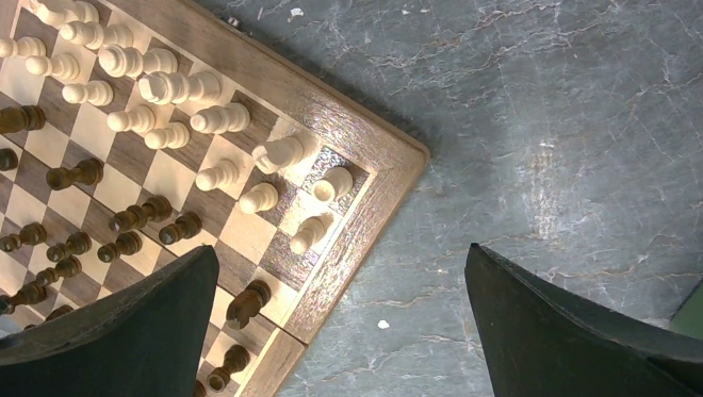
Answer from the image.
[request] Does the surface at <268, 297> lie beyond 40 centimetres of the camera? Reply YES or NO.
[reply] NO
